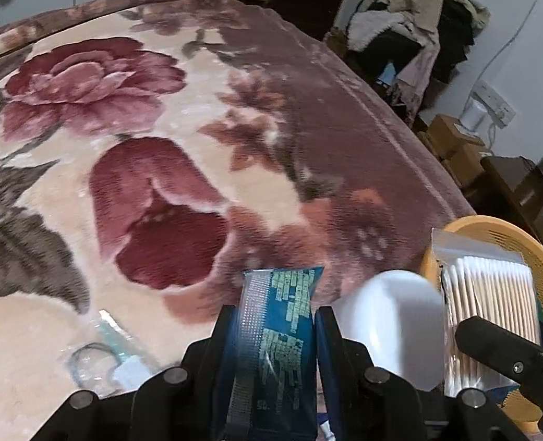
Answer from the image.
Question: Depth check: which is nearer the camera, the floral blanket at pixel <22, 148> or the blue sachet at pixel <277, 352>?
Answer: The blue sachet.

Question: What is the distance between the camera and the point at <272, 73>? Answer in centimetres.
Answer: 62.8 centimetres.

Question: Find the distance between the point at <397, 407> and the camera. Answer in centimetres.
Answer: 6.2 centimetres.

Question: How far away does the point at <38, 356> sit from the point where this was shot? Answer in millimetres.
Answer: 239 millimetres.

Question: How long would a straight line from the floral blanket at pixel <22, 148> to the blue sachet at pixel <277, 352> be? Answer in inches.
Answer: 20.8 inches.

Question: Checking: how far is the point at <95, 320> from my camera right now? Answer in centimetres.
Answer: 28.1 centimetres.

